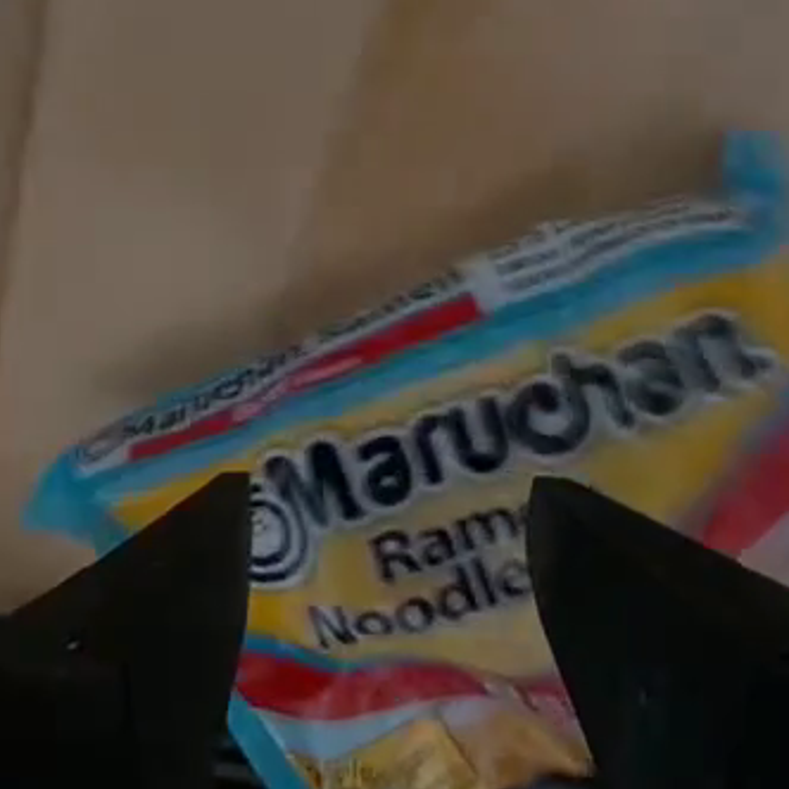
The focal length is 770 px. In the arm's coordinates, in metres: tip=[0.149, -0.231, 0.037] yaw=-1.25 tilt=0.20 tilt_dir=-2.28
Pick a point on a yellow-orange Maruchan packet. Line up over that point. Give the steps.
Yellow-orange Maruchan packet: at (516, 417)
Spot straight below the gripper: (370, 404)
Offset right in the image ≈ 0.026 m
Offset up in the image ≈ -0.002 m
Image right, in the arm's axes = (cos(yaw), sin(yaw)) = (cos(-1.25), sin(-1.25)) = (0.315, -0.949)
Image up, in the arm's axes = (-sin(yaw), cos(yaw)) = (0.949, 0.315)
Move = offset right × image right + offset up × image up = 0.026 × (0.315, -0.949) + (-0.002) × (0.949, 0.315) = (0.006, -0.025) m
Target = tip + move = (0.149, -0.231) + (0.006, -0.025) = (0.155, -0.256) m
Distance to move = √(0.006² + (-0.025)²) = 0.026 m
Lined up to begin with (within 0.02 m)? 0.026 ≥ 0.02, so no
